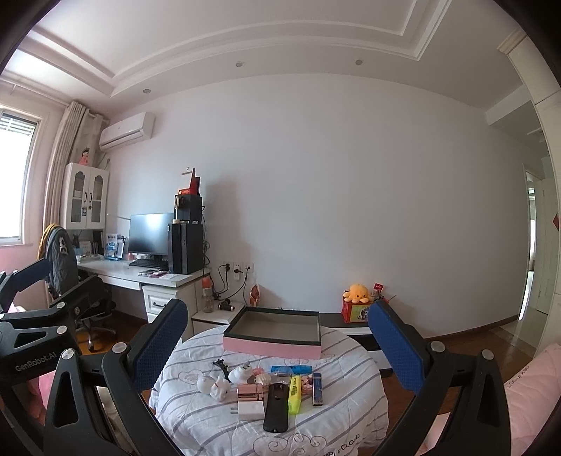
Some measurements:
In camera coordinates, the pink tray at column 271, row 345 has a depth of 0.55 meters.
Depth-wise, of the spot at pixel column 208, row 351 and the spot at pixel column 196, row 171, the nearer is the spot at pixel column 208, row 351.
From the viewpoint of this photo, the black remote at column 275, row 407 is 0.33 meters away.
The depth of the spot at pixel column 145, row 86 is 1.54 meters.
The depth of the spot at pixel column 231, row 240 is 1.74 meters.
